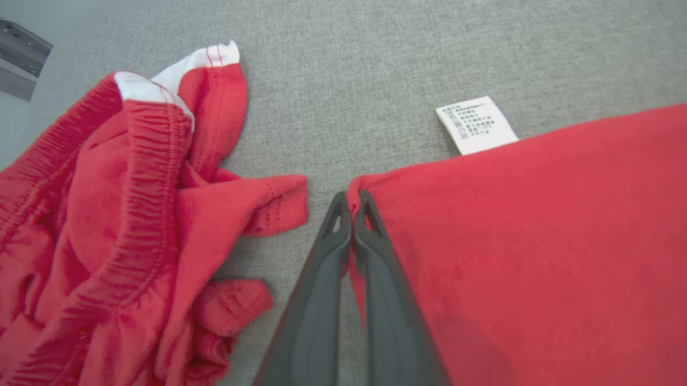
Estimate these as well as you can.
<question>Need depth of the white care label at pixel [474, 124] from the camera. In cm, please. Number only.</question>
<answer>11.8</answer>
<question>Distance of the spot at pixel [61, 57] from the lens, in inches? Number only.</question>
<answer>8.5</answer>
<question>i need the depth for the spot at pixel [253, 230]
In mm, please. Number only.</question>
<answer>116</answer>
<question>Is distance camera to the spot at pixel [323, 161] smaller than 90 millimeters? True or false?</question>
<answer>false</answer>
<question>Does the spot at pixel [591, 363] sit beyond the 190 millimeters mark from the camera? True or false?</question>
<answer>false</answer>
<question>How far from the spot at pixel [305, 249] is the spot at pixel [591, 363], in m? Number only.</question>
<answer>0.122</answer>
